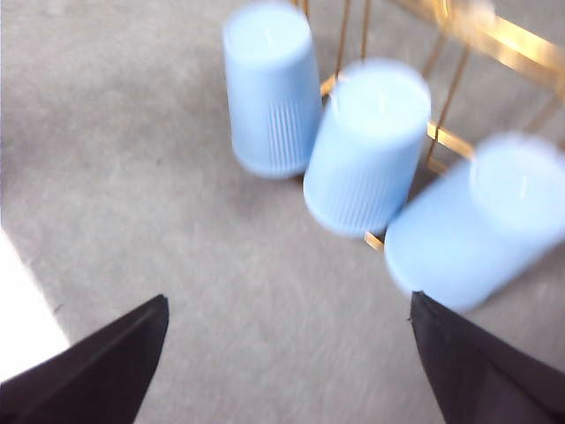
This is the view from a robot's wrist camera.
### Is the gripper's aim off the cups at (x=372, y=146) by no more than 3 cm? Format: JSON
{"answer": false}

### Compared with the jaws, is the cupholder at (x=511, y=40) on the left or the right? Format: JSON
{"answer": "right"}

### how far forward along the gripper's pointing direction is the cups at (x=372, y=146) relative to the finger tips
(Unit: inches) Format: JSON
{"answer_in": 4.5}

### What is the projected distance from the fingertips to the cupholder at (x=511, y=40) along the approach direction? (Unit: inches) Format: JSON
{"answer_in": 4.6}

